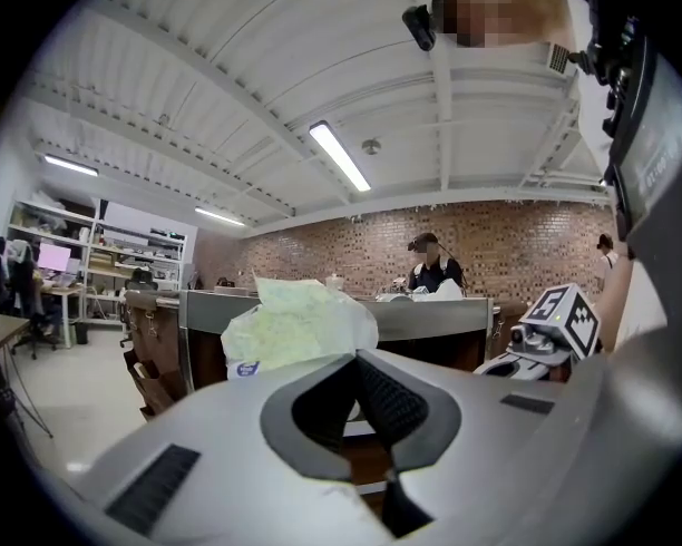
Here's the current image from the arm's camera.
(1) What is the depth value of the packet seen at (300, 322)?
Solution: about 11.3 cm
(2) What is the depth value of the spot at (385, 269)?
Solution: about 242.5 cm
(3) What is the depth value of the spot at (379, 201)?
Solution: about 256.5 cm
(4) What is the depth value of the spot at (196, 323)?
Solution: about 26.8 cm
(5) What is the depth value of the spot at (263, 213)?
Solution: about 337.5 cm
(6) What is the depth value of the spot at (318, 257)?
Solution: about 294.5 cm
